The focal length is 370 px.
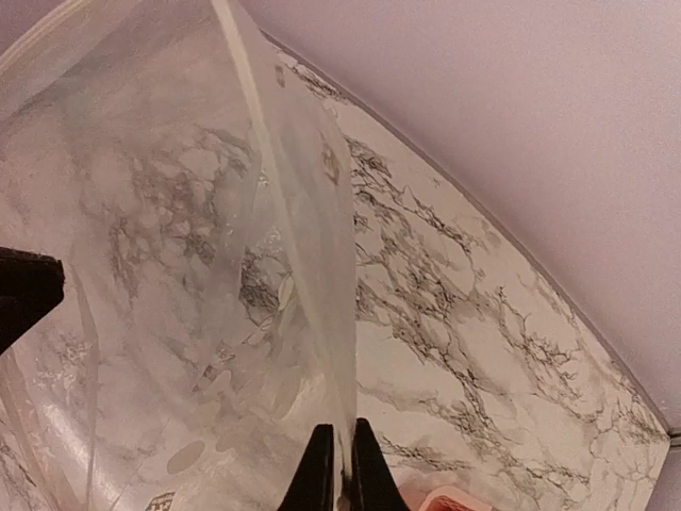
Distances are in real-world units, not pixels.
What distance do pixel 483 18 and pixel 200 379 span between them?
48.9cm

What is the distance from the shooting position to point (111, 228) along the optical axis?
1.211 ft

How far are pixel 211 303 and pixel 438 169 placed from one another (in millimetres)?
362

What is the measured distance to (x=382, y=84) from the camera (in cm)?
49.9

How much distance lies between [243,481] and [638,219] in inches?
20.25

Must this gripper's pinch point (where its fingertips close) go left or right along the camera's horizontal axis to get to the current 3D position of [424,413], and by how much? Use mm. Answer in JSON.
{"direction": "right", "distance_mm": 96}

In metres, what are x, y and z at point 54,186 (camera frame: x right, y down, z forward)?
(-0.353, -0.084, 0.370)

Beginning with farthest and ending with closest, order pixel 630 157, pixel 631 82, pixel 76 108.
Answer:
pixel 76 108 → pixel 630 157 → pixel 631 82

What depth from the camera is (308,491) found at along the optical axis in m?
0.063

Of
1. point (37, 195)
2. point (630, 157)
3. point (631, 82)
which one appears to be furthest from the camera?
point (37, 195)

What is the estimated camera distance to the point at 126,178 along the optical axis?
15.67 inches

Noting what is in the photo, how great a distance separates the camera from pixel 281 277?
38.4 centimetres

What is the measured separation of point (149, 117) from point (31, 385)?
1.220 feet

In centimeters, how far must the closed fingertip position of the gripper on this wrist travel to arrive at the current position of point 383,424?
28.0

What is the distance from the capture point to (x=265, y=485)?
0.966ft

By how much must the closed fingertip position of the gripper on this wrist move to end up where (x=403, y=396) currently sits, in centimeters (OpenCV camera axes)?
(7.3, 9.8, 26.3)

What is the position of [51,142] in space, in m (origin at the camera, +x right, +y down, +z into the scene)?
(-0.394, -0.155, 0.396)

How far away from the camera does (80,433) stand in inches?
10.75

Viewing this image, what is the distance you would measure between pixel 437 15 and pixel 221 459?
0.540 meters

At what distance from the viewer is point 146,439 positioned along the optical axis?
0.289 metres

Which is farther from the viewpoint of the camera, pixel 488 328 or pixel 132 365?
pixel 488 328

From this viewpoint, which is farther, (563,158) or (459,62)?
(459,62)

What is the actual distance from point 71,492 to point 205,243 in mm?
309

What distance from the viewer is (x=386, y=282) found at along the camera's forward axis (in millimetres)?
409

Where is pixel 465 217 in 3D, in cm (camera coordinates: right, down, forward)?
(18.0, -4.7, 47.3)

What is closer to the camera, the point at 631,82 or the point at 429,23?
the point at 631,82

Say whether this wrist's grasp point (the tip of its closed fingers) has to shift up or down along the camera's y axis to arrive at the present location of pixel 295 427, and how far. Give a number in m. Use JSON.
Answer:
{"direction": "down", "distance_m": 0.116}
